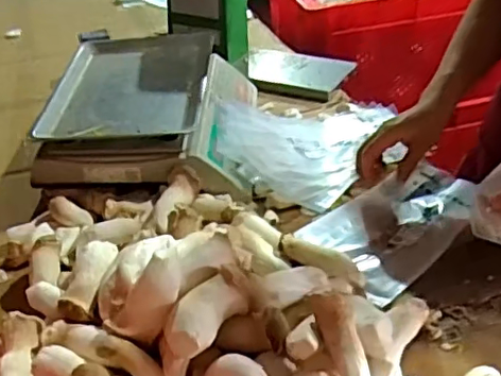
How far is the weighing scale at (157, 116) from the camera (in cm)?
99.3
